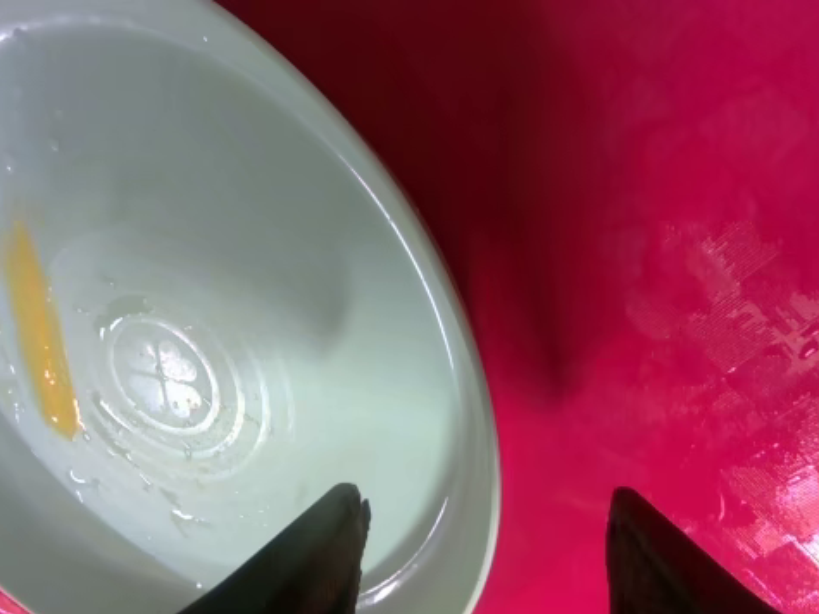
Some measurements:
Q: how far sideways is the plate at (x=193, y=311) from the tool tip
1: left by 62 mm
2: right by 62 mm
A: 1: left by 62 mm
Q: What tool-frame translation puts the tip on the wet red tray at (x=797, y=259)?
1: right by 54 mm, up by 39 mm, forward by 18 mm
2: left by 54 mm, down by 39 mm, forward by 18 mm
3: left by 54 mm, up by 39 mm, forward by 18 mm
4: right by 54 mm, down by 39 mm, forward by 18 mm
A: 1: right by 54 mm, up by 39 mm, forward by 18 mm
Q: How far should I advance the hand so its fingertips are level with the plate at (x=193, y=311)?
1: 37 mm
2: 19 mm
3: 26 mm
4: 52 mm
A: 1: 37 mm
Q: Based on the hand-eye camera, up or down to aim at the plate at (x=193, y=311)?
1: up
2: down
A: 1: up
